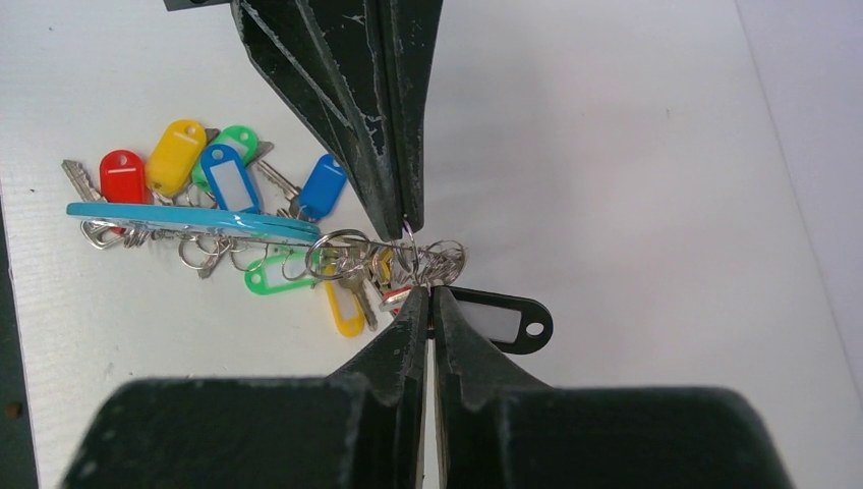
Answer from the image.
Operator: Which way, leftward or rightward in the camera's view, must the yellow tag at column 181, row 145 be slid to knock into the key at column 357, row 290?
(1) leftward (2) rightward
Robot: 2
Operator: If the photo is trimmed a little at a time from the bottom, which of the green tag at column 268, row 282 or the yellow tag at column 181, row 145 gets cut off first?
(1) the green tag (2) the yellow tag
Robot: 1
Operator: If you packed items into a bag while scanning the picture left to right, would the key at column 357, row 290 go in after the yellow tag at column 181, row 145?
(1) no (2) yes
Robot: 2
Operator: If the picture were flipped upside down, would the yellow tag at column 181, row 145 be below the green tag at column 268, row 282?
(1) no (2) yes
Robot: 2
